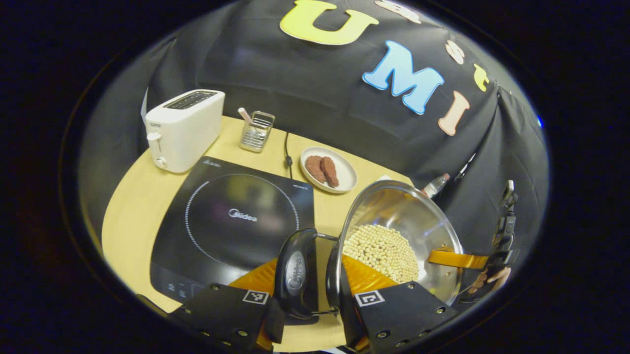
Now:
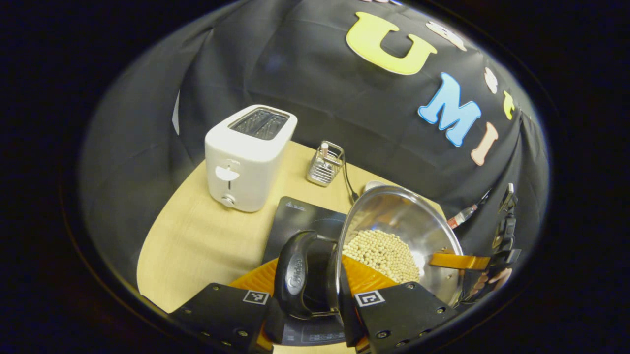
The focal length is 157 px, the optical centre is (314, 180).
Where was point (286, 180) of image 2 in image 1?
[221, 148]
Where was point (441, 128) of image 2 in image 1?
[394, 94]
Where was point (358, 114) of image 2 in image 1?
[296, 87]
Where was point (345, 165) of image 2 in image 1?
[287, 135]
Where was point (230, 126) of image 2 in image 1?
[166, 106]
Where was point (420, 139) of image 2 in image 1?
[373, 108]
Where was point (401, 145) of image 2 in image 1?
[350, 113]
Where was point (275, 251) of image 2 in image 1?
[181, 199]
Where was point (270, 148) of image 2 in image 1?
[182, 114]
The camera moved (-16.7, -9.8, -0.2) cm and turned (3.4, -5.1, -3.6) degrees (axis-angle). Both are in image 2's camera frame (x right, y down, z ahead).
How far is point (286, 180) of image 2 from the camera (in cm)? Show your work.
In image 1: (221, 148)
Lens distortion: too large to triangulate
Depth by eye ≈ 44.4 cm
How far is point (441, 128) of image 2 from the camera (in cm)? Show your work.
In image 1: (394, 94)
Lens distortion: too large to triangulate
Depth by eye ≈ 51.4 cm
